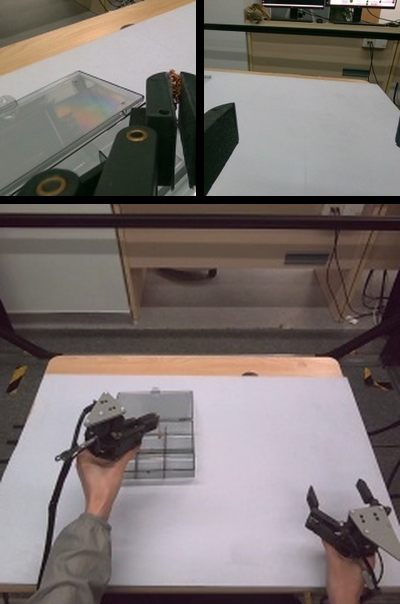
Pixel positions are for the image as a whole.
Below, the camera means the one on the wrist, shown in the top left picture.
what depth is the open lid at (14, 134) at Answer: 27.2 cm
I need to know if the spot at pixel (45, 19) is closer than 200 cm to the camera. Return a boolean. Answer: true
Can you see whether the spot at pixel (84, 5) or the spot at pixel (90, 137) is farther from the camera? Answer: the spot at pixel (84, 5)
